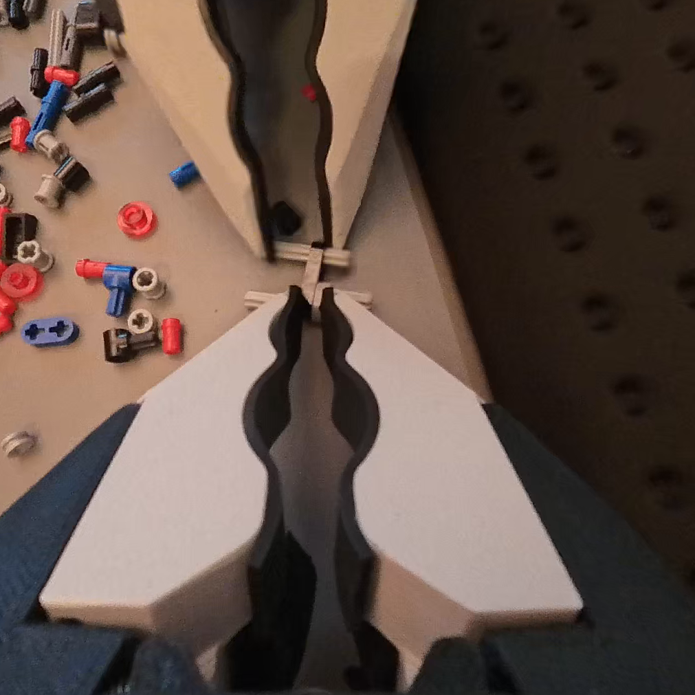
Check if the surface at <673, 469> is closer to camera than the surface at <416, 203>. yes
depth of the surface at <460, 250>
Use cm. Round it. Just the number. 16
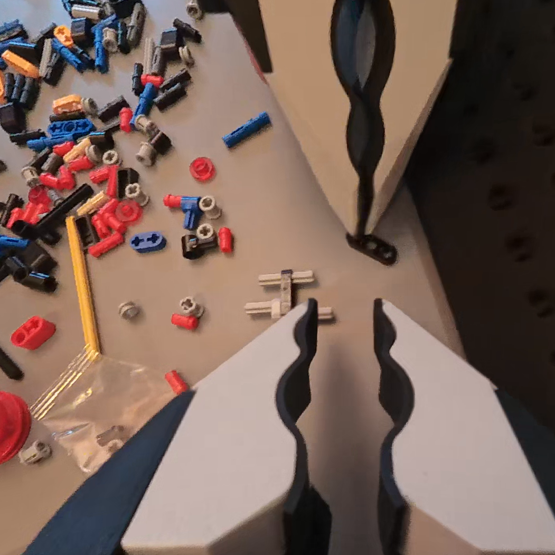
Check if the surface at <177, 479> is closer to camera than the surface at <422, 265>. yes
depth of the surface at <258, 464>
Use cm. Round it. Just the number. 7
